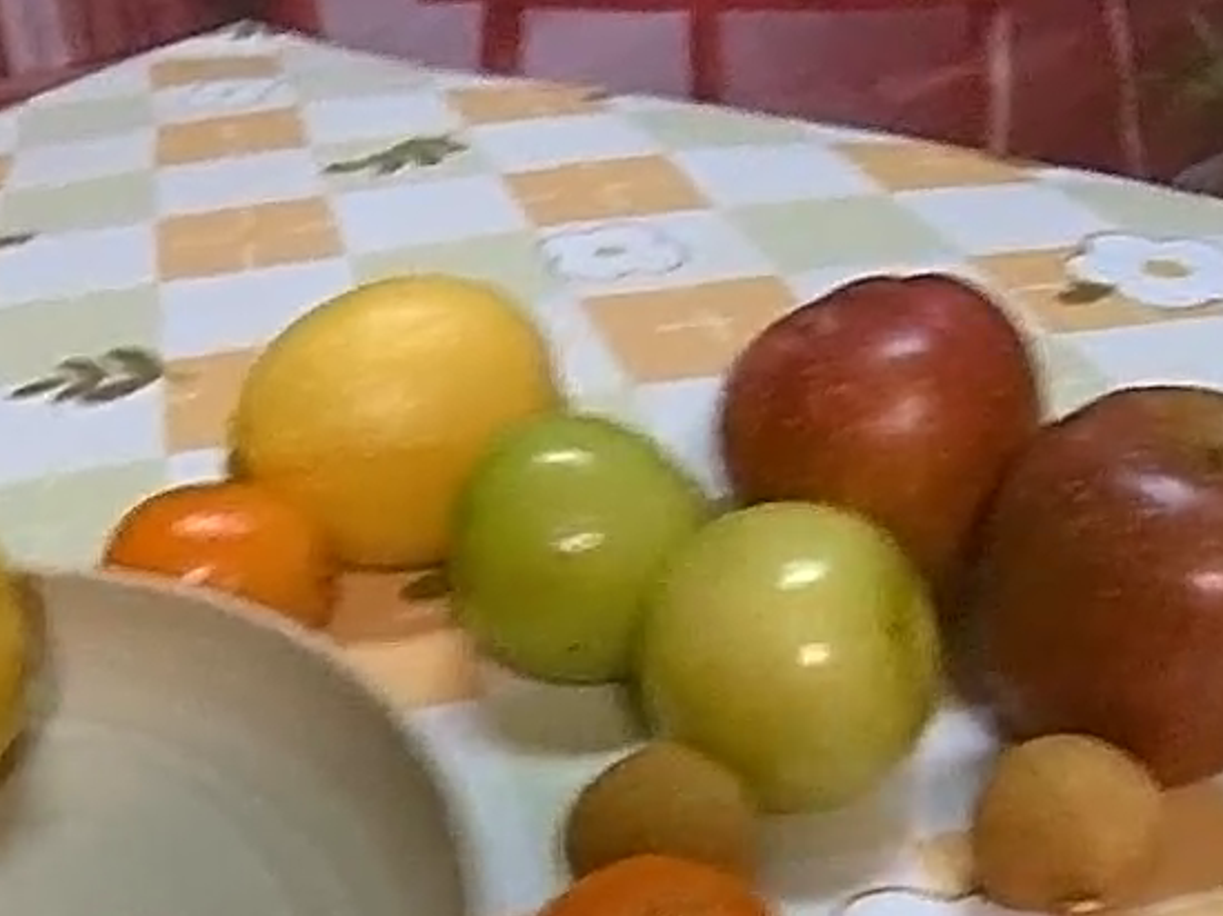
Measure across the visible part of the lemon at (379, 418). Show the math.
True size ≈ 5.4 cm
Opposite edges: (310, 513), (478, 283)
Apparent size = sqrt((478 - 310)^2 + (513 - 283)^2) = 285 px
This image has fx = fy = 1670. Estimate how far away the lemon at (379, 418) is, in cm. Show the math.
Distance from the camera = focal length * true size / apparent size = 1670 * 5.4 / 285 = 31.6 cm
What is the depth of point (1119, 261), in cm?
43.5
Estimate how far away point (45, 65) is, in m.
0.910
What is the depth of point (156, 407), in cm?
40.2
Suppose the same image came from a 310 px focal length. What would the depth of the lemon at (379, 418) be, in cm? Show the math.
Distance from the camera = focal length * true size / apparent size = 310 * 5.4 / 285 = 5.9 cm
